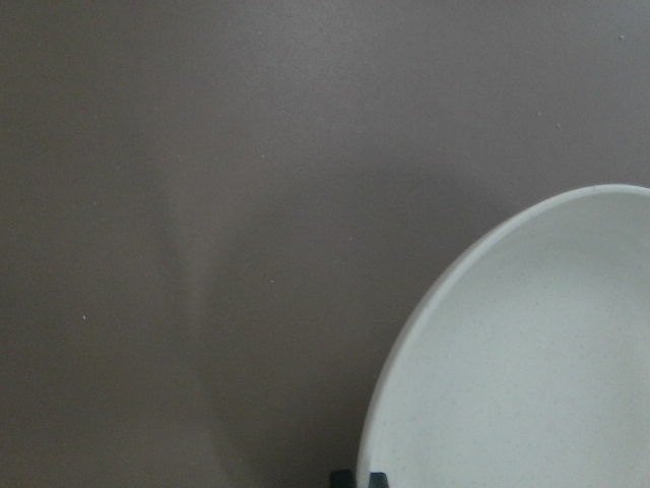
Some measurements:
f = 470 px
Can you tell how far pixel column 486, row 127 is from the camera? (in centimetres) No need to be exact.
~27 cm
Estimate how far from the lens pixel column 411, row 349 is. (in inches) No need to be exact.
~7 in
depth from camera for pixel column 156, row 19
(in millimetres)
~222 mm
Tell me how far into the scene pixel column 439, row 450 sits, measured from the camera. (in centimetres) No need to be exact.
~19 cm
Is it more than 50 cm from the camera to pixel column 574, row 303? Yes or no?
no
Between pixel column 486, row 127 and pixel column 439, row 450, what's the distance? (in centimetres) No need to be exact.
~17 cm
